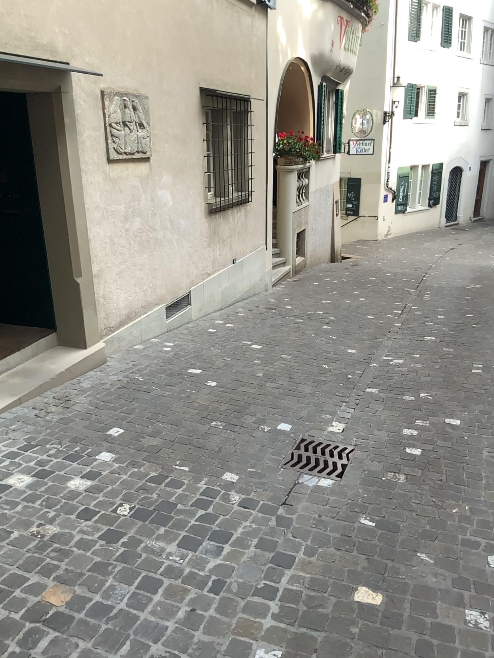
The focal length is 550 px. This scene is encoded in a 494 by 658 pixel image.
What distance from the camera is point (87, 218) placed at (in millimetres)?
4883

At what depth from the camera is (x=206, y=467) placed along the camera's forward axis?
3225 mm

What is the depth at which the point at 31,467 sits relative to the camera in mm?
3078

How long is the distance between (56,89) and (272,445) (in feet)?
10.2

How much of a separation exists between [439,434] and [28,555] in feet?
8.84

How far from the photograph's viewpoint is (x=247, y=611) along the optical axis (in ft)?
6.91

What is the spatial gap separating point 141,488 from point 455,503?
1674 mm

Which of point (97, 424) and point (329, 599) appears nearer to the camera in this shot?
point (329, 599)

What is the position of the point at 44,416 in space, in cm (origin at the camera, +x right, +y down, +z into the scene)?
(-140, 65, 378)

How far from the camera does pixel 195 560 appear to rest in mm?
2387

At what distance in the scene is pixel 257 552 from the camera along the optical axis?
247cm

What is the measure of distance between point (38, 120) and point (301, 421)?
3114 mm

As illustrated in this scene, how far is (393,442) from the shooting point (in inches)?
145

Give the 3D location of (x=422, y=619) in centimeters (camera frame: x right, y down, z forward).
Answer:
(67, 113, 208)

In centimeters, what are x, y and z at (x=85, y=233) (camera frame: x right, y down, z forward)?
(-140, -77, 477)

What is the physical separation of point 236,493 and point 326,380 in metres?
2.10

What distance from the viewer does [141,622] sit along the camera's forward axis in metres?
2.03

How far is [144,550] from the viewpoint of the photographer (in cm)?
243

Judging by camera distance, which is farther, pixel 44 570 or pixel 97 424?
pixel 97 424

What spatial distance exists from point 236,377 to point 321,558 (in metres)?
2.48
